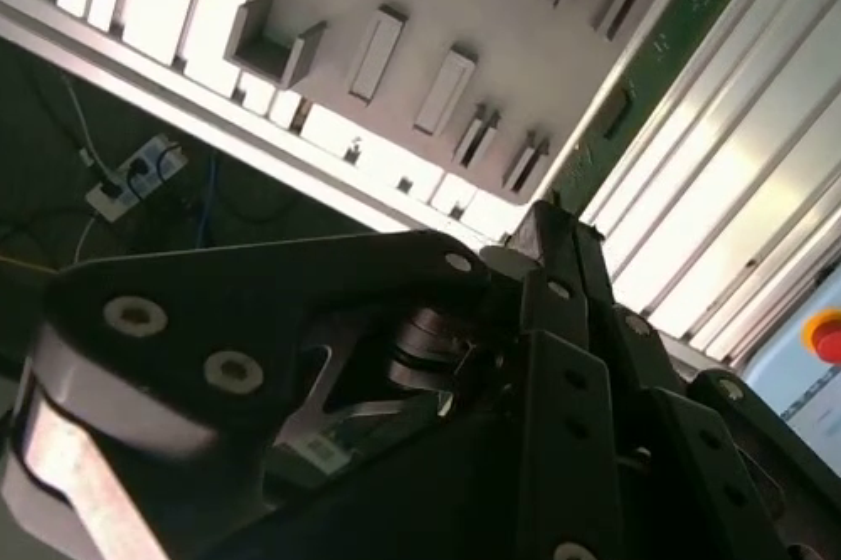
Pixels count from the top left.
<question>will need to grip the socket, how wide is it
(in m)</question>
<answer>0.08 m</answer>
